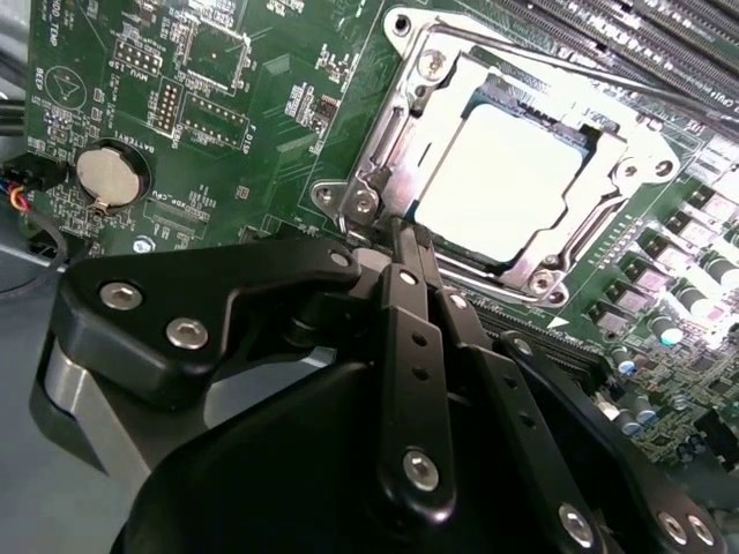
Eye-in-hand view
Say the depth of the surface at 301,388. [inches] Format: JSON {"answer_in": 3.0}
From the camera's point of view, how much farther is the surface at 472,178 than the surface at 288,438, in inches? Format: JSON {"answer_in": 2.9}
What's the camera's distance to the surface at 80,83, in inches? Format: JSON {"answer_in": 5.4}
Out of the surface at 312,37 and the surface at 143,166, which is closer in? Format: JSON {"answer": "surface at 312,37"}
Camera-to-surface at 597,212 range, in inches? Format: JSON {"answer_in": 5.8}
